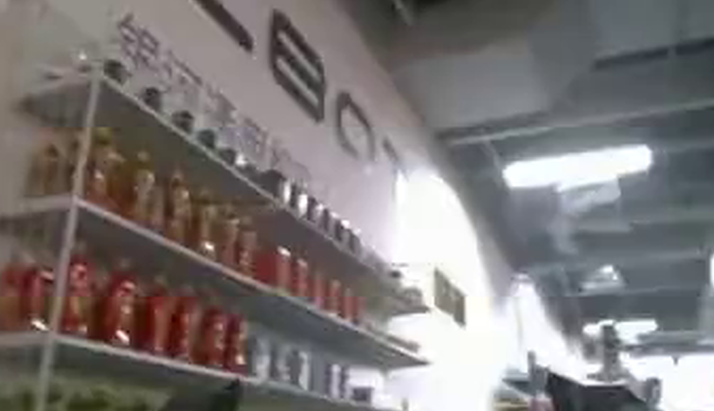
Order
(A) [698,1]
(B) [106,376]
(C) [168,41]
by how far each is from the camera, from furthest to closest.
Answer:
1. (A) [698,1]
2. (C) [168,41]
3. (B) [106,376]

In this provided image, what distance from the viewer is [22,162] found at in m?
1.896

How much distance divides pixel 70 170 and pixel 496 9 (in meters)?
3.570

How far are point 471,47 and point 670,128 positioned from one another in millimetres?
2436

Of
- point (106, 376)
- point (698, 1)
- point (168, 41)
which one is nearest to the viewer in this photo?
point (106, 376)

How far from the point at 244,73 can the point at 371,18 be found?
2007 mm

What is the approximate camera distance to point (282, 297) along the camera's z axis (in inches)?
103.20

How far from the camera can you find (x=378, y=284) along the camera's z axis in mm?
3728

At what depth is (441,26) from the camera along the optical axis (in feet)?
16.131

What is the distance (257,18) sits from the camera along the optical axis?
3.418m

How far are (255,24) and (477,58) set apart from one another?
1.996 meters

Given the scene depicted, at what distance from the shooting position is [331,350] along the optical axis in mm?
3628

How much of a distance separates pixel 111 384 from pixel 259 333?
97.5 centimetres

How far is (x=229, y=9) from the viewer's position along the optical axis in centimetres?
318.0

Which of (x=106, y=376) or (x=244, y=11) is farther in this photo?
(x=244, y=11)

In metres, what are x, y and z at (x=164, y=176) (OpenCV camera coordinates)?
(-0.592, -0.087, 2.174)

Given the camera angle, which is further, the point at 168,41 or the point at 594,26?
the point at 594,26

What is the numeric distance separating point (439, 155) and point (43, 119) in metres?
4.624

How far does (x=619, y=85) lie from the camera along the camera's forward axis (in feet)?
17.973

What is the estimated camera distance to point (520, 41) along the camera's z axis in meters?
4.608

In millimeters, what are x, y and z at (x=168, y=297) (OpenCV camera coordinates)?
(-560, 275, 2091)

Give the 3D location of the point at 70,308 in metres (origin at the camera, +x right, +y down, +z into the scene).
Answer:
(-0.699, 0.252, 1.716)

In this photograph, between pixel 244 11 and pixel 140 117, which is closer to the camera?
pixel 140 117
